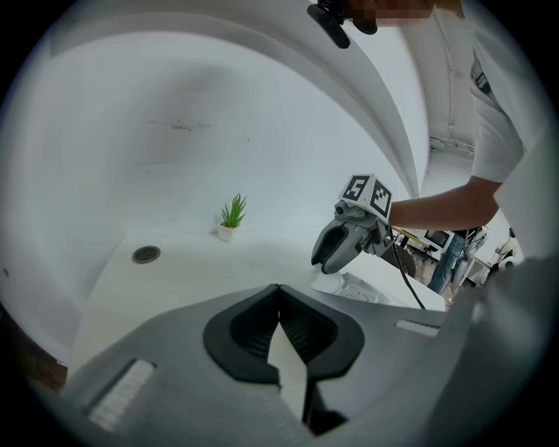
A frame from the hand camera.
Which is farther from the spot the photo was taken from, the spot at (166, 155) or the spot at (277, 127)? The spot at (277, 127), it's more distant.
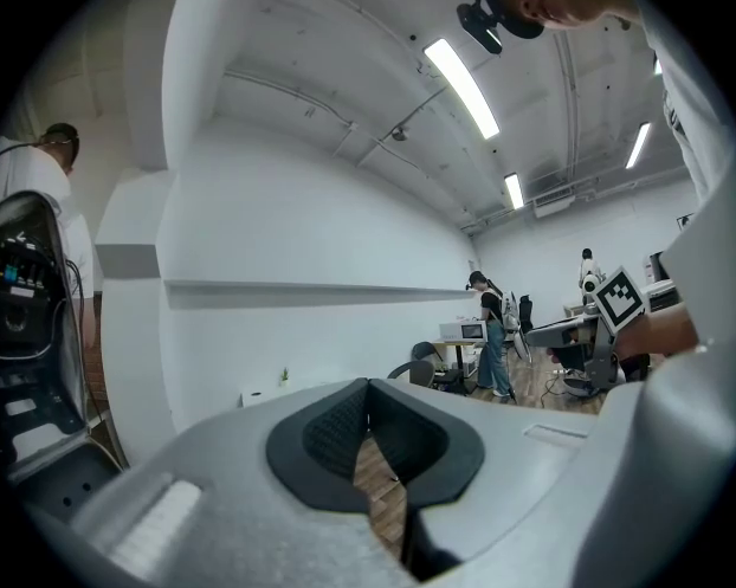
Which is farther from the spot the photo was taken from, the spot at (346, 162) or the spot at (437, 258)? The spot at (437, 258), it's more distant.
